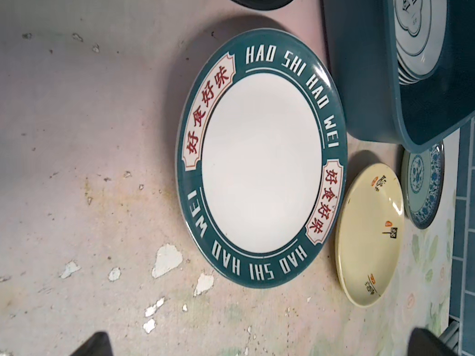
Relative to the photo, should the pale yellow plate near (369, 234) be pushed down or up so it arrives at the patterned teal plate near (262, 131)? Up.
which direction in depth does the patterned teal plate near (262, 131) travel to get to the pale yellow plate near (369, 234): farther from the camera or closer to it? Farther.
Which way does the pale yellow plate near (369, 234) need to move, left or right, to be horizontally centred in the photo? Left.
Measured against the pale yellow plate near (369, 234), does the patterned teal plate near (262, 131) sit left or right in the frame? Left.
